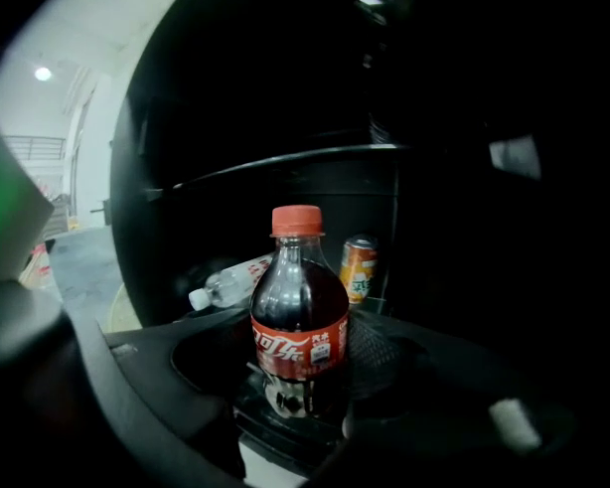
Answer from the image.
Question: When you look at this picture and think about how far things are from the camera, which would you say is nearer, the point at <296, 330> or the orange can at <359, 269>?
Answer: the point at <296, 330>

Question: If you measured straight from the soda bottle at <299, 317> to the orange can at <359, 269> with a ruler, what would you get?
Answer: 8.0 inches

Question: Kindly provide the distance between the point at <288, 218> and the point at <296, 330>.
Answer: 2.2 inches

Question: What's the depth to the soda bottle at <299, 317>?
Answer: 2.7 inches

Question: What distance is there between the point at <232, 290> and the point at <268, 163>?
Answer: 8.3 inches

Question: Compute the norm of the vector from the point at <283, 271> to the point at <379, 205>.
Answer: 10.2 inches

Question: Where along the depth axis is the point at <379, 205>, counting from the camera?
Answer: 10.5 inches

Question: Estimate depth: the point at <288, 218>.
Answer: 3.1 inches

